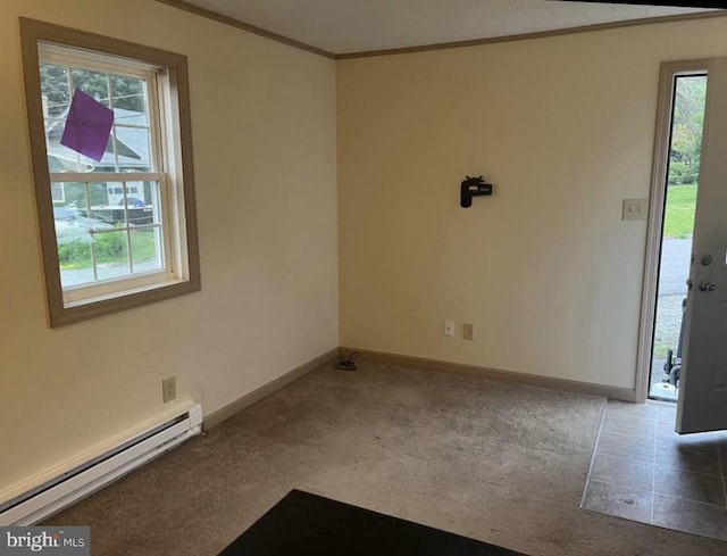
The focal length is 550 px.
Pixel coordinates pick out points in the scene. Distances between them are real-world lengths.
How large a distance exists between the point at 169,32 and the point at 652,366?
3.81m

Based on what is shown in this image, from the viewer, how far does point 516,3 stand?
9.67ft

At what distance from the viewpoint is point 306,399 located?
3684mm

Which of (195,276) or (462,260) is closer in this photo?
(195,276)

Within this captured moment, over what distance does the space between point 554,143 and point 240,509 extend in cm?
290

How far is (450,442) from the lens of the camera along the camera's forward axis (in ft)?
10.1

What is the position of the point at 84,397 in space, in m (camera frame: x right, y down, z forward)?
(-1.29, 0.55, 2.54)

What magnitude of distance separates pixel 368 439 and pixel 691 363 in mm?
1831

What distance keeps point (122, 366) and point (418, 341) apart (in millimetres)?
2265

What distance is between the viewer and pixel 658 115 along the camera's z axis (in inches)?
131

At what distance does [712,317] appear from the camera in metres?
2.98

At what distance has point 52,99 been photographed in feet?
7.88

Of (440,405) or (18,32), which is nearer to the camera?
(18,32)

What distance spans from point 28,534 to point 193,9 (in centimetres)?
257

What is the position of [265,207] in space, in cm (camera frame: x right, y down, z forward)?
(-65, -46, 361)

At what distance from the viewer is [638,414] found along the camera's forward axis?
3439 mm

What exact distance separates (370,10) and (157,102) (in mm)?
1264

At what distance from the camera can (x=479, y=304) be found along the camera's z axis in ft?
13.2

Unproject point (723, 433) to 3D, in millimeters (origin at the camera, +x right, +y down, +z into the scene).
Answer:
(2070, 896, 3162)

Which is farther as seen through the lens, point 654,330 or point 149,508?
point 654,330

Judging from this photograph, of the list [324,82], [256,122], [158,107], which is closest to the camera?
[158,107]

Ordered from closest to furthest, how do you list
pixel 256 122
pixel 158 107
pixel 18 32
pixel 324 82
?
pixel 18 32, pixel 158 107, pixel 256 122, pixel 324 82

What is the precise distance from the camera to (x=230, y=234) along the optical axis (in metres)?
3.34
